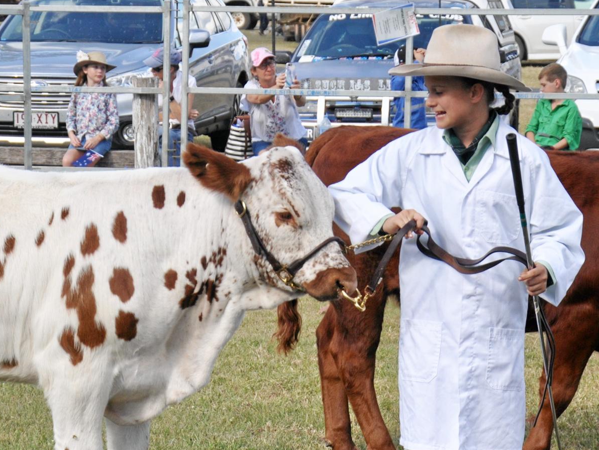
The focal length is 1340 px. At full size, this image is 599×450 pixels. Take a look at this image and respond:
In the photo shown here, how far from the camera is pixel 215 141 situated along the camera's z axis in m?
16.8

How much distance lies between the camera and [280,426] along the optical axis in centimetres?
718

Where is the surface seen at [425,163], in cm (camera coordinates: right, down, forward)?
(44, -21, 472)

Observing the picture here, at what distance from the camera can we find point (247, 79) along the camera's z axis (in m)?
18.1

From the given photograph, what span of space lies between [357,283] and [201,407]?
108 inches

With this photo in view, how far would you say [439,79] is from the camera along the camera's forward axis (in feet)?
15.2

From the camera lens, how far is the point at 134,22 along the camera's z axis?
15.5 metres

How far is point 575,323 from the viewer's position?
6.30 m

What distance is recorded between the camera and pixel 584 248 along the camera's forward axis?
633 cm

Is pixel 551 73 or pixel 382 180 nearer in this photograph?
pixel 382 180

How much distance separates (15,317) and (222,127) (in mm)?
11970

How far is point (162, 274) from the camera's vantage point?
15.7 ft

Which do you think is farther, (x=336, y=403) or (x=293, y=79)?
(x=293, y=79)

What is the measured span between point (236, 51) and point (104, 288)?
12.9 m

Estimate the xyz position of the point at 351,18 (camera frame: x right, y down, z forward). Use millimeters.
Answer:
(605, -2395, 15749)

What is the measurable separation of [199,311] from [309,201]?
1.92 feet

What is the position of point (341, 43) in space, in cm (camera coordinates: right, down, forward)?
(48, -206, 1534)

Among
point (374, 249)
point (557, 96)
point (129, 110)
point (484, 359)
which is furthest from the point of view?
point (129, 110)

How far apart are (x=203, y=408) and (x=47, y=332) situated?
283 centimetres

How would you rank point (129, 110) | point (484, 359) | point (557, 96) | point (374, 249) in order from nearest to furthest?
point (484, 359) → point (374, 249) → point (557, 96) → point (129, 110)

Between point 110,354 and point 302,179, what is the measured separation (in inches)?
35.9

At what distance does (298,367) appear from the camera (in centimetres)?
852

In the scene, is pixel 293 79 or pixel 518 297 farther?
pixel 293 79
